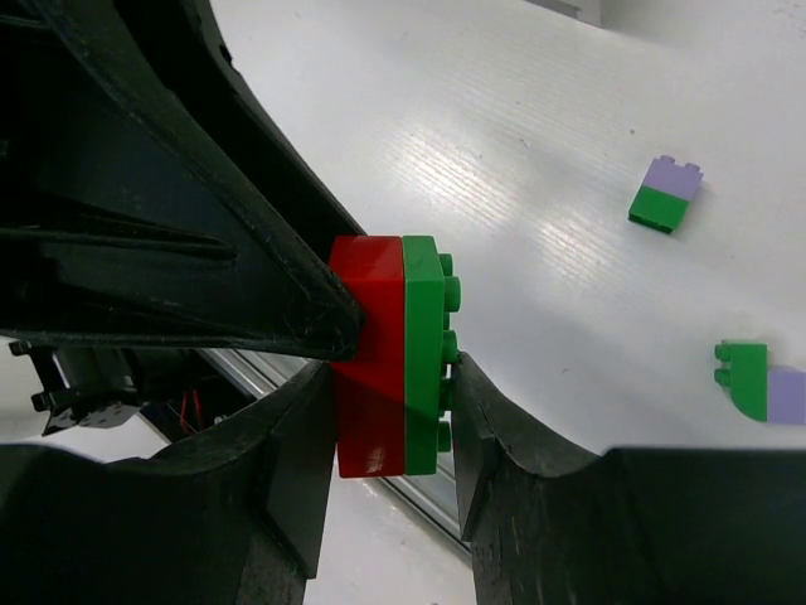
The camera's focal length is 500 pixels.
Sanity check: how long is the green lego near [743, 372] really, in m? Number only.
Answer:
0.042
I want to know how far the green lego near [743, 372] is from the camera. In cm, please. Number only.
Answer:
29.9
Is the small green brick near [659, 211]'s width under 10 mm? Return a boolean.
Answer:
false
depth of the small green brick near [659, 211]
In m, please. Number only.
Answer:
0.316
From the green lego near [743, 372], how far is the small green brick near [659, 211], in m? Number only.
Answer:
0.112
